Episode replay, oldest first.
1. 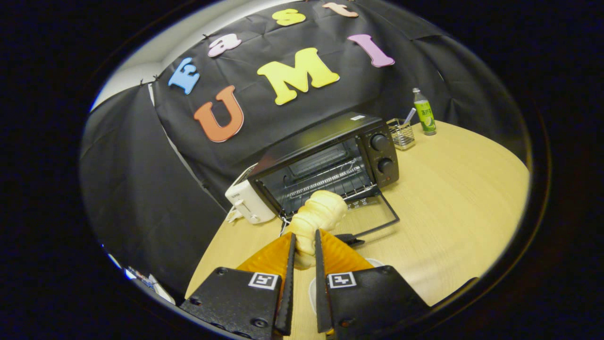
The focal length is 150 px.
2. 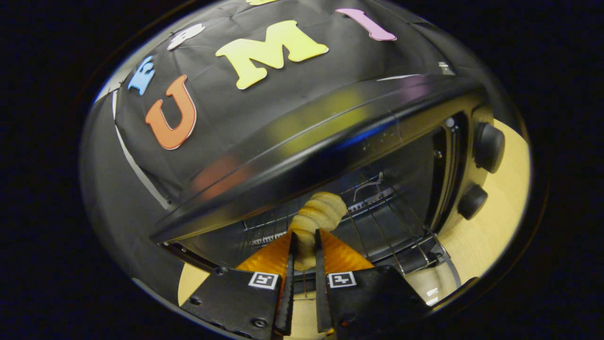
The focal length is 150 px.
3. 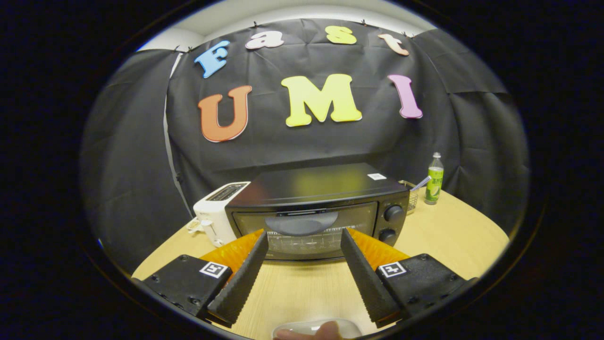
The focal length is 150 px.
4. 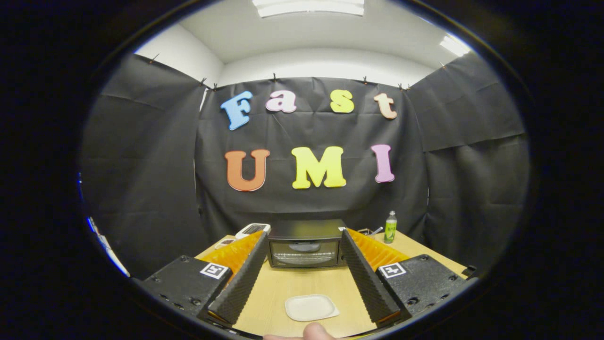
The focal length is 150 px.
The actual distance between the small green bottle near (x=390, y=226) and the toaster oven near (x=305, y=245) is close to 46.3 centimeters.
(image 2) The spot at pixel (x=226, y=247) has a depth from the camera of 16.2 centimeters.
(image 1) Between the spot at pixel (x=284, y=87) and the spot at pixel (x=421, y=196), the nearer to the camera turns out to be the spot at pixel (x=421, y=196).
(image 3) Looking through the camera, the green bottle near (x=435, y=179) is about 37.9 centimeters away.
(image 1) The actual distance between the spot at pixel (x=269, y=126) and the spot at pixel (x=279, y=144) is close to 25.9 centimeters.
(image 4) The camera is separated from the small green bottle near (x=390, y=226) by 66.1 centimeters.
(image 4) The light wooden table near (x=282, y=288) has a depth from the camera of 38.4 centimeters.
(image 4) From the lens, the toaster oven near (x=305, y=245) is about 48.3 centimeters away.
